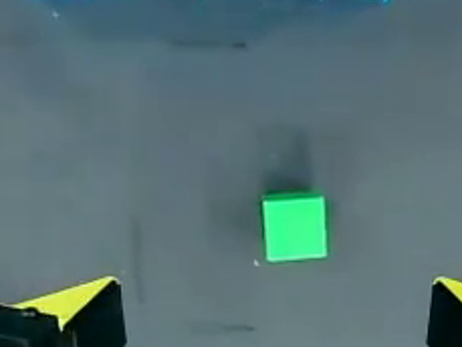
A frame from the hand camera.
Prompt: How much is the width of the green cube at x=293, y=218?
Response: That'd be about 2.9 centimeters.

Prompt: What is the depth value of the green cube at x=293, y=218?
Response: Approximately 19.7 centimeters.

